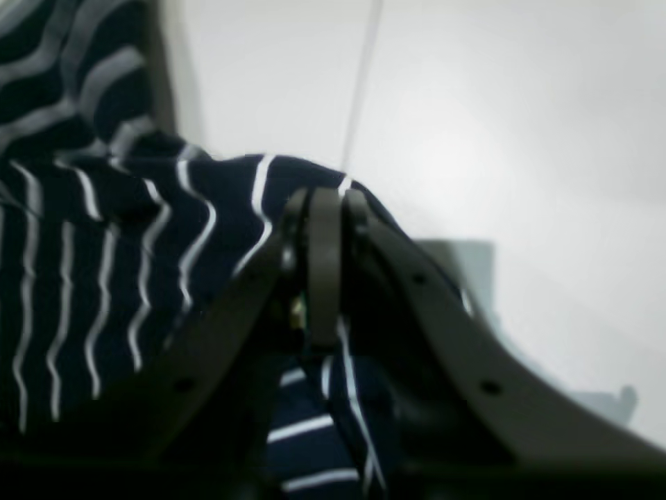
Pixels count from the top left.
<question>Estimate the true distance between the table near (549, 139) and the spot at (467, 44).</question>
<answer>2.1 inches</answer>
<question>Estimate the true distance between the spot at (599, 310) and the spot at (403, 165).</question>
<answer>3.9 inches</answer>
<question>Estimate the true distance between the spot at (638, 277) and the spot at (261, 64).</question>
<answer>7.4 inches</answer>
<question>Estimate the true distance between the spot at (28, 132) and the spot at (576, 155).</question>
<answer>10.6 inches</answer>
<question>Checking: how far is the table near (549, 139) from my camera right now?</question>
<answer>The depth is 6.0 inches.</answer>
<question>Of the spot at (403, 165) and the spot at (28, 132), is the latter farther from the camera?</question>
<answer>yes</answer>
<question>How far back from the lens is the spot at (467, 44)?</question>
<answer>About 6.3 inches from the camera.</answer>
